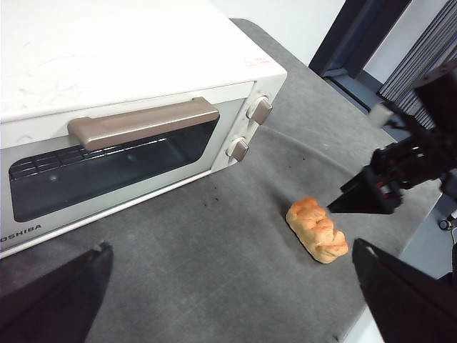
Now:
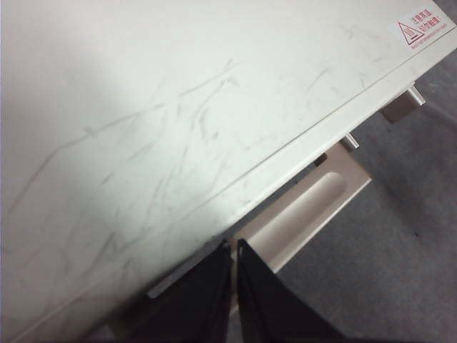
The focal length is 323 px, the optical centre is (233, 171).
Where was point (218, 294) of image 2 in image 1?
on the gripper
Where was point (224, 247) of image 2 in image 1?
on the gripper
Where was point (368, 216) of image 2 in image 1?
[270, 215]
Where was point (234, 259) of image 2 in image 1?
on the gripper
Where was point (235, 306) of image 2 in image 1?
on the gripper
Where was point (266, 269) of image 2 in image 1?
on the gripper
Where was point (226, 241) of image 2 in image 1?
on the gripper
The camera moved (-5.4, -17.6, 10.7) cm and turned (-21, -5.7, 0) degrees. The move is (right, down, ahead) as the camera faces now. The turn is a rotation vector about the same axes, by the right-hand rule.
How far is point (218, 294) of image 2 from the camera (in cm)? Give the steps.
In image 1: it moves with the camera, so can't triangulate
Estimated depth ≈ 8.5 cm
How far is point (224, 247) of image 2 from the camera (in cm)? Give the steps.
In image 1: it moves with the camera, so can't triangulate
Estimated depth ≈ 11.0 cm
